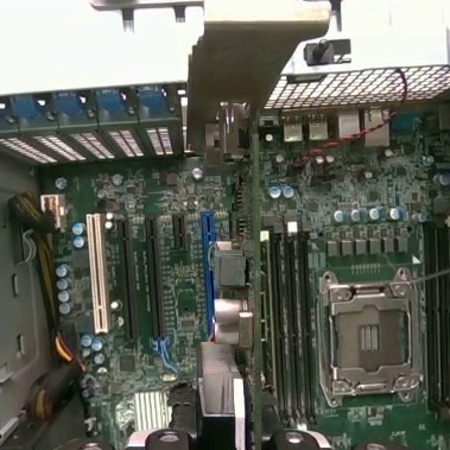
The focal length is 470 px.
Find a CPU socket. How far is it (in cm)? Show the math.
Pixel: (368, 331)
Endpoints: (366, 284), (371, 395)
Size in the image = √((371 − 366)² + (395 − 284)²) = 111 px
Real size ≈ 8.3 cm
Depth = focal length × real size / size in the image = 470 × 8.3 / 111 = 35.1 cm
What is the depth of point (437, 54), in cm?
19.3
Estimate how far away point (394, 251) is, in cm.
34.4
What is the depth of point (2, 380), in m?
0.262
